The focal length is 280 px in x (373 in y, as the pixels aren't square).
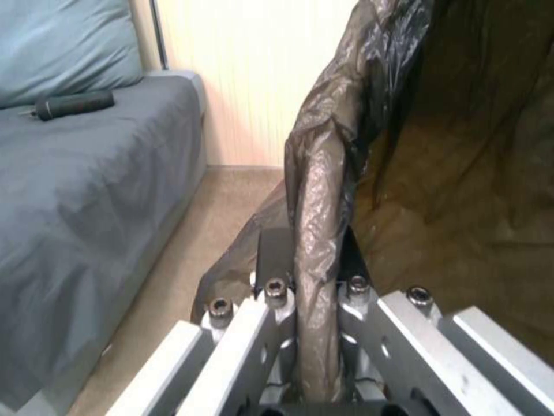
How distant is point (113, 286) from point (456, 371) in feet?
1.817

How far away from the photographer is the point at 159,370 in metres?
0.075

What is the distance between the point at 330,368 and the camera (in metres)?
0.092

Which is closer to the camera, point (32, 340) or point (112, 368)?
point (32, 340)

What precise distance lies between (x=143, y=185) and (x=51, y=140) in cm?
19.0

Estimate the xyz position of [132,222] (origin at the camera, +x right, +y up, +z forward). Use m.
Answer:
(-0.291, -0.016, 0.580)

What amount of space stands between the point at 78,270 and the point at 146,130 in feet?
0.989

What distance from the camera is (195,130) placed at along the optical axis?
90.4cm

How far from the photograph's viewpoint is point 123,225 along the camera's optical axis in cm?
55.6

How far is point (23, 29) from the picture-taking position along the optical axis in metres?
0.735

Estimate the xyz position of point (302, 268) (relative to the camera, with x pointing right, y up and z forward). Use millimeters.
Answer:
(10, -15, 99)

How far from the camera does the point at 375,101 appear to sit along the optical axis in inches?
4.54

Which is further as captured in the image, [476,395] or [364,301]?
[364,301]

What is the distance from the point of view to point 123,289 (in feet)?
1.843

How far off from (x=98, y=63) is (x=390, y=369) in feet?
3.120

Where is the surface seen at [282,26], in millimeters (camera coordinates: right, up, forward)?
(25, 445, 900)

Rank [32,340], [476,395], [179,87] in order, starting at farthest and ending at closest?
1. [179,87]
2. [32,340]
3. [476,395]

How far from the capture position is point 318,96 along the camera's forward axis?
0.113m

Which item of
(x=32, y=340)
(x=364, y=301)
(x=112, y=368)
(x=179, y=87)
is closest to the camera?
(x=364, y=301)

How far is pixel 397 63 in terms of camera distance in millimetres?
115

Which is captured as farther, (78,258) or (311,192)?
(78,258)

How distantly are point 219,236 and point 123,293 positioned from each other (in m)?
0.309

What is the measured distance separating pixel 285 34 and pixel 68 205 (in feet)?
2.372
